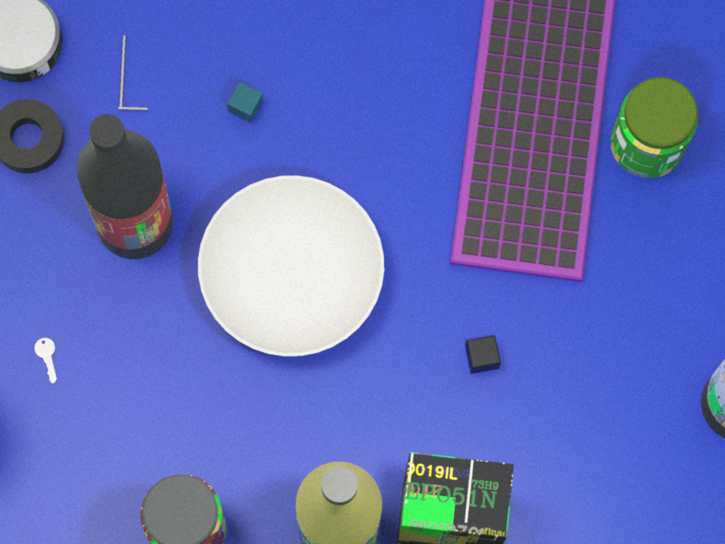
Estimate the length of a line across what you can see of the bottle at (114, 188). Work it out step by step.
Actual size ~ 7.4 cm
Edges: (85, 199), (162, 173)
Size in the image = sqrt((162 - 85)**2 + (199 - 173)**2) = 81 px
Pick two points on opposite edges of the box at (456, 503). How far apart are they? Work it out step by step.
Actual size ~ 9.5 cm
Edges: (402, 497), (509, 509)
Size in the image = sqrt((509 - 402)**2 + (509 - 497)**2) = 108 px
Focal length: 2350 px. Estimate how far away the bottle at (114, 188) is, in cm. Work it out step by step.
Distance = focal length * actual size / size in the image = 2350 * 7.4 / 81 = 214.7 cm
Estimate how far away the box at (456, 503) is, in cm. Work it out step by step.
Distance = focal length * actual size / size in the image = 2350 * 9.5 / 108 = 206.7 cm
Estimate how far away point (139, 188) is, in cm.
211.6
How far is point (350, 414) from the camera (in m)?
2.274
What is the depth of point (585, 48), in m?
2.353
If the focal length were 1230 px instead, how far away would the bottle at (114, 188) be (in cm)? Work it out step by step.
Distance = focal length * actual size / size in the image = 1230 * 7.4 / 81 = 112.4 cm
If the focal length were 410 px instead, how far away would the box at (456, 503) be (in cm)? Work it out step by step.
Distance = focal length * actual size / size in the image = 410 * 9.5 / 108 = 36.1 cm
